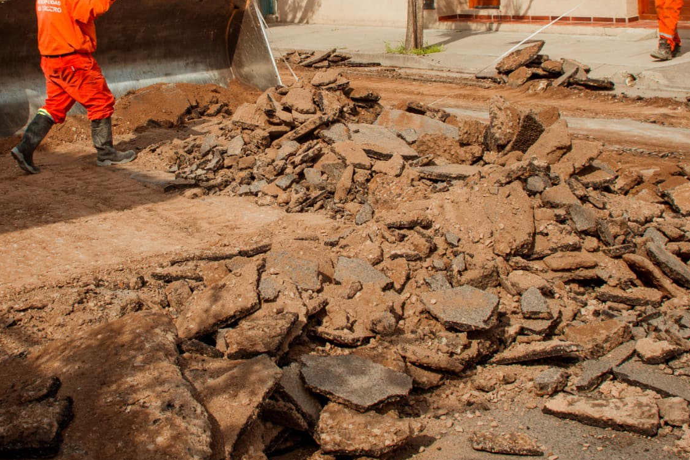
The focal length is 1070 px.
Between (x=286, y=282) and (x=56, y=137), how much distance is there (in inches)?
200

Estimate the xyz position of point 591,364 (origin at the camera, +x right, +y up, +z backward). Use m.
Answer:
(1.04, -0.56, -4.69)

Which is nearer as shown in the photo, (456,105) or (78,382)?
(78,382)

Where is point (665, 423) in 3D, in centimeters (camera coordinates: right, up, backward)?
(123, -74, -429)

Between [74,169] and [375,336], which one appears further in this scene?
[74,169]

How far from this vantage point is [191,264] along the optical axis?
602 centimetres

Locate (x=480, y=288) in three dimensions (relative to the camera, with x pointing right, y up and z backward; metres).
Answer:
(0.65, -0.28, -5.29)

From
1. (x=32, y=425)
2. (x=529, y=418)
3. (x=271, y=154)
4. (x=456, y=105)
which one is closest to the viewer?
(x=32, y=425)

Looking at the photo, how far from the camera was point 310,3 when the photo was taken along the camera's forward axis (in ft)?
66.4

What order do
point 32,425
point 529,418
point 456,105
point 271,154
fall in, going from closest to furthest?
point 32,425 < point 529,418 < point 271,154 < point 456,105

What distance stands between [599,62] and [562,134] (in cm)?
603

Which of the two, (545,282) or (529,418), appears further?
(545,282)

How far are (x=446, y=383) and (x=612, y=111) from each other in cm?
618

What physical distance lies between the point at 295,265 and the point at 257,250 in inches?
37.4

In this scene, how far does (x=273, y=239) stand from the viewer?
6457mm

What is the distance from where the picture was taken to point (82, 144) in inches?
368

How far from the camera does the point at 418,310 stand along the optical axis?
506cm

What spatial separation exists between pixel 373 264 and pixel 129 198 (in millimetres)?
2712

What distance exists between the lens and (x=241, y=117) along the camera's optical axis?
28.9 ft

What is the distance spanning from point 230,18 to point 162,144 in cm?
208

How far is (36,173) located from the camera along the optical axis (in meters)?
8.42

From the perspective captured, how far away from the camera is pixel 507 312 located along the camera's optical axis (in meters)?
5.11

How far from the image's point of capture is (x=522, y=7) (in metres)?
16.9
